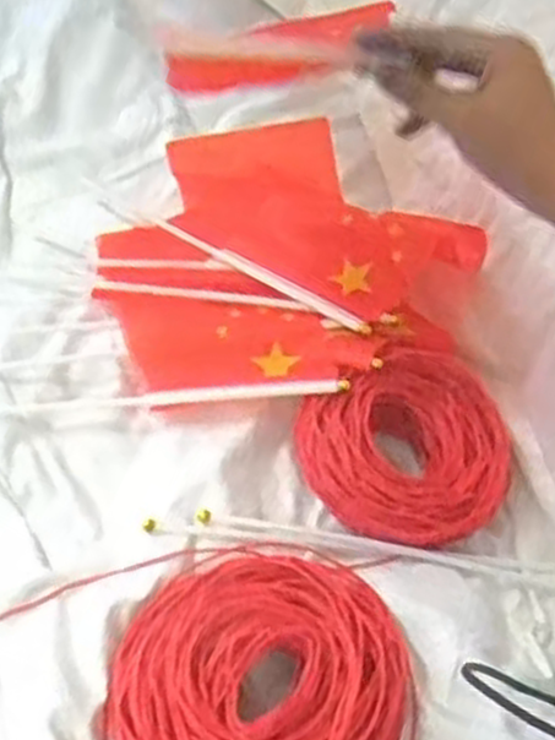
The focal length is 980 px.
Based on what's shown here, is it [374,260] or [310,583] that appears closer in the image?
[310,583]

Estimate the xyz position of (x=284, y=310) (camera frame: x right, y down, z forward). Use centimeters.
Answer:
(0.7, -4.1, 70.0)

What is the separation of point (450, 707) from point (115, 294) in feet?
1.201

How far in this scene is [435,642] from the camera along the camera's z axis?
59.1 cm

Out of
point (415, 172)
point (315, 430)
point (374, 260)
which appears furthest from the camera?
point (415, 172)

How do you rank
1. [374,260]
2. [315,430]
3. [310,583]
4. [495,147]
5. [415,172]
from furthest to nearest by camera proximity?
[415,172] > [374,260] > [315,430] > [310,583] > [495,147]

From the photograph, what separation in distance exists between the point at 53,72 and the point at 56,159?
0.093 metres

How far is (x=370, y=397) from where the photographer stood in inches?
25.72

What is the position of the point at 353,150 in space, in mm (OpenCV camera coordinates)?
(68, -189, 864)

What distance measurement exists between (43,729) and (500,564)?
11.82 inches

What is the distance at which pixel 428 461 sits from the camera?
676 millimetres

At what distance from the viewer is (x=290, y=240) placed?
0.725 metres

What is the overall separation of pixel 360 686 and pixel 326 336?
24.7cm

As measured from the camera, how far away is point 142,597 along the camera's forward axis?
0.600 meters

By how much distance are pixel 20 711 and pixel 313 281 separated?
0.338 meters

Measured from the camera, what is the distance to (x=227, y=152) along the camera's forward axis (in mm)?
814

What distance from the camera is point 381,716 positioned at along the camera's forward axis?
0.539 m

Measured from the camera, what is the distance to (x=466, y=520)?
63.0cm

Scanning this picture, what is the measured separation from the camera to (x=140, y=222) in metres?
0.777

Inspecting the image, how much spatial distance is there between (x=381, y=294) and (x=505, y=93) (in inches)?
9.72

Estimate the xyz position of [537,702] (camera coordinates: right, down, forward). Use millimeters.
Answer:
(161, 206, 579)

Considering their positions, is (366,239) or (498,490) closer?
(498,490)

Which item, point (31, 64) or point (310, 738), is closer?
point (310, 738)
